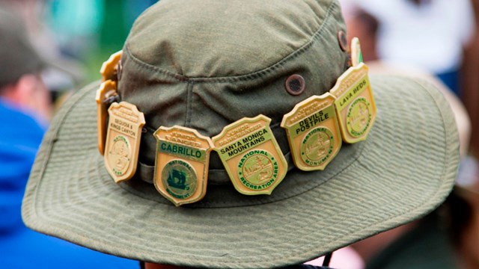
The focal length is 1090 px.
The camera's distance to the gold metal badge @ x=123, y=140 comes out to 0.813 m.
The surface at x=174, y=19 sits 0.793 m from the camera.
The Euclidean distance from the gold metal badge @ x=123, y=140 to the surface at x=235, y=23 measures 0.125 m.
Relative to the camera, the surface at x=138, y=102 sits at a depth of 0.799 m.
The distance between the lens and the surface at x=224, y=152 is 0.773 m.
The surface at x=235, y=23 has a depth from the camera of 0.774 m.
